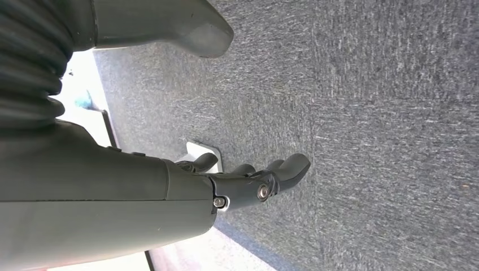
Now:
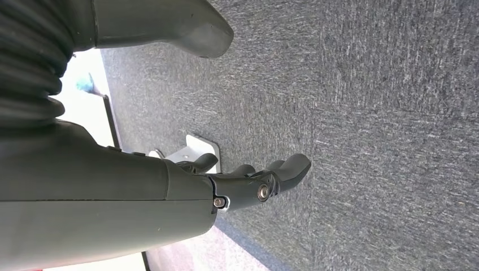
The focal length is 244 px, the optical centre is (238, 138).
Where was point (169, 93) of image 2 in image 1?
[167, 102]
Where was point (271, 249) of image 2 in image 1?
[280, 251]
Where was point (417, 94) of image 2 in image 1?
[411, 81]
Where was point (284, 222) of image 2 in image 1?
[290, 221]
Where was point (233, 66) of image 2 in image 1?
[228, 70]
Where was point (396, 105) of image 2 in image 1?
[392, 94]
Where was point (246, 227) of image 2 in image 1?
[253, 231]
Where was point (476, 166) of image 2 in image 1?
[476, 147]
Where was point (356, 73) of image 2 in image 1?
[349, 66]
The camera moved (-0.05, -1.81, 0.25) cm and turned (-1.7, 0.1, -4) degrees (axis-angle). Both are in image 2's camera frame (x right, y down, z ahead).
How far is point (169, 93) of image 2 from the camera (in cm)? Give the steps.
Match in image 1: (167, 102)
Lens distortion: small
Without the rotation = (167, 102) rotated by (1.7, -0.1, 4) degrees = (169, 90)
Shift in y = 90 - 93 = -3 px, too small to triangulate
Estimated depth ~ 143.6 cm
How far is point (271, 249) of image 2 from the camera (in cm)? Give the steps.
Match in image 1: (280, 251)
Lens distortion: small
Without the rotation = (280, 251) rotated by (1.7, -0.1, 4) degrees = (271, 245)
Shift in y = 245 - 249 = -4 px, too small to triangulate
Estimated depth ~ 103.6 cm
